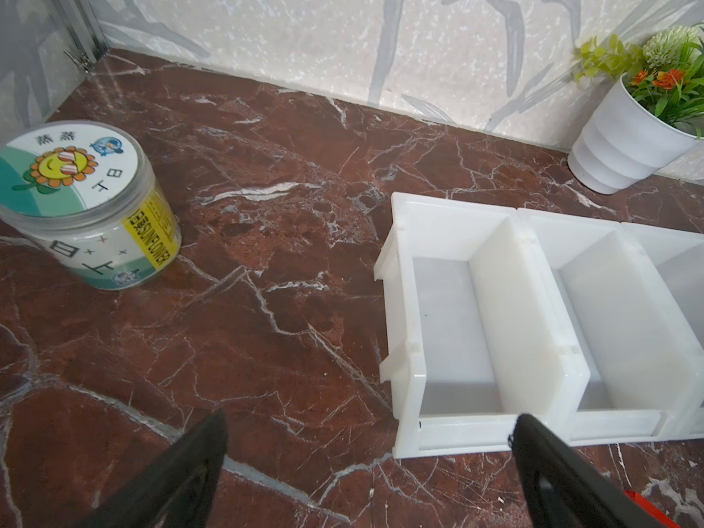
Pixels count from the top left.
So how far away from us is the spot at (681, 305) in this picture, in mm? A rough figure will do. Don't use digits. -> three hundred fourteen millimetres
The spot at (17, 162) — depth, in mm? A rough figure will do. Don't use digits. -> one hundred ninety-three millimetres
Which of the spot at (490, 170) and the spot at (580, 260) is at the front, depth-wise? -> the spot at (580, 260)
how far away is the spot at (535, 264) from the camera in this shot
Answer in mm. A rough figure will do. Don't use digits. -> two hundred thirty-seven millimetres
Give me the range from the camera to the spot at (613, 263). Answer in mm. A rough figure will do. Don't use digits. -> two hundred seventy-nine millimetres
